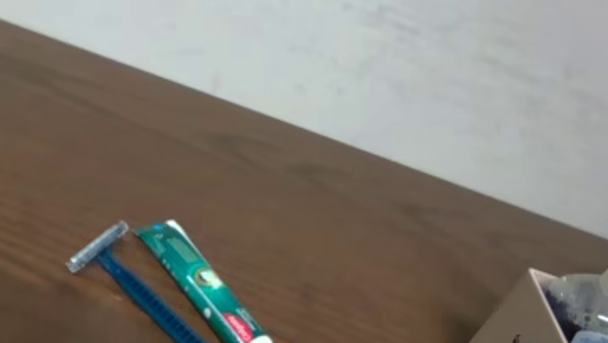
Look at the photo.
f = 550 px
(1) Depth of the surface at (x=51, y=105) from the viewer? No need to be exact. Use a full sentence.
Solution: The surface at (x=51, y=105) appears at a camera distance of 47 cm.
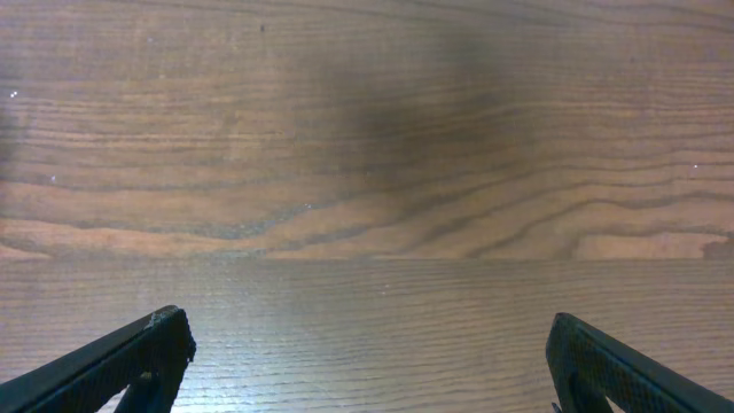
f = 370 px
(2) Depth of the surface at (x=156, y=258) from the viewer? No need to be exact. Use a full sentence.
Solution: The surface at (x=156, y=258) appears at a camera distance of 25 cm.
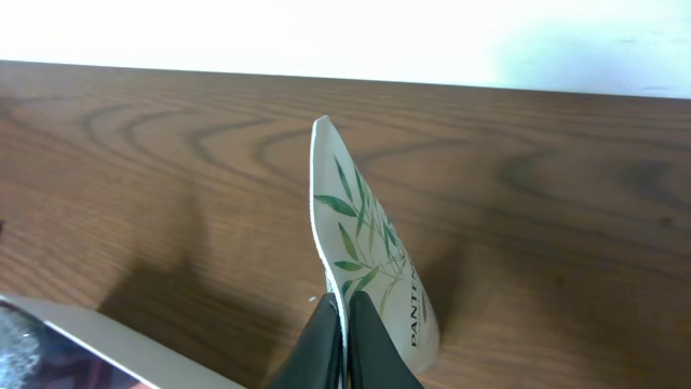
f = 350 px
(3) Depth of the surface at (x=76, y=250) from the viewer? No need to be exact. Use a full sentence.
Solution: The surface at (x=76, y=250) appears at a camera distance of 37 cm.
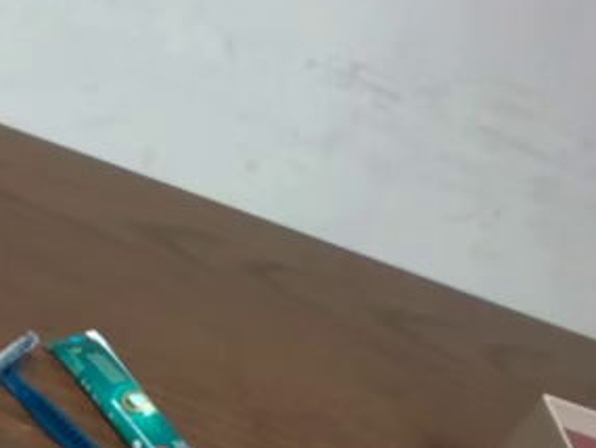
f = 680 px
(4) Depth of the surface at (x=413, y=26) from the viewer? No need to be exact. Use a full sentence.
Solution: The surface at (x=413, y=26) appears at a camera distance of 58 cm.
